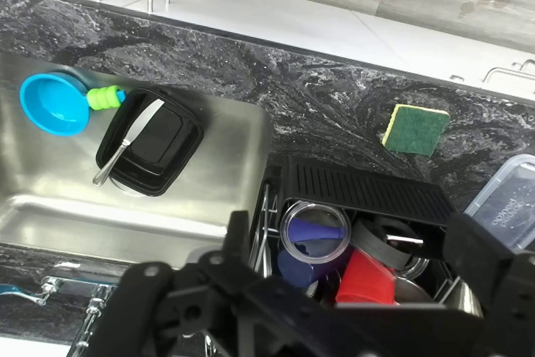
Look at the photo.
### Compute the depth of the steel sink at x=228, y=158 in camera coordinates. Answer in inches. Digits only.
30.2

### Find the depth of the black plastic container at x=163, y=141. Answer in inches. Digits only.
28.9

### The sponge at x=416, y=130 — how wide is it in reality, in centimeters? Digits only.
8.9

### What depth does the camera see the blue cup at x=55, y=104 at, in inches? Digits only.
27.3

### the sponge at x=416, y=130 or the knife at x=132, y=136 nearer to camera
sponge

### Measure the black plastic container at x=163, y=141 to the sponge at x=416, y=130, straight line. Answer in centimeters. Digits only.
47.9

